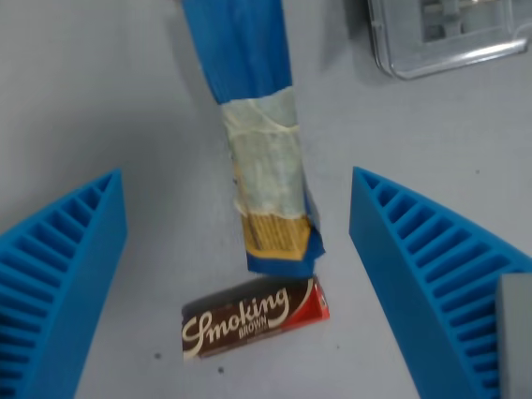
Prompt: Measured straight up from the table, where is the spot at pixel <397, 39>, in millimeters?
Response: 16 millimetres

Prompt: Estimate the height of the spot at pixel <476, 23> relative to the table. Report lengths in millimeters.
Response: 16 millimetres

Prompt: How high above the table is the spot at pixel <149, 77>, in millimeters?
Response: 0 millimetres

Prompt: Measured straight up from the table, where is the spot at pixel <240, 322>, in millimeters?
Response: 16 millimetres

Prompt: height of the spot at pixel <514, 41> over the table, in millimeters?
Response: 18 millimetres

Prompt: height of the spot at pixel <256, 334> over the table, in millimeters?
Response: 23 millimetres

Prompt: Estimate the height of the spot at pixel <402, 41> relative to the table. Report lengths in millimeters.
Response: 16 millimetres

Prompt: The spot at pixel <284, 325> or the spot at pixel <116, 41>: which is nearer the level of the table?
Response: the spot at pixel <116, 41>

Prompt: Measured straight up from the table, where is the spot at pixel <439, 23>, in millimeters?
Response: 16 millimetres

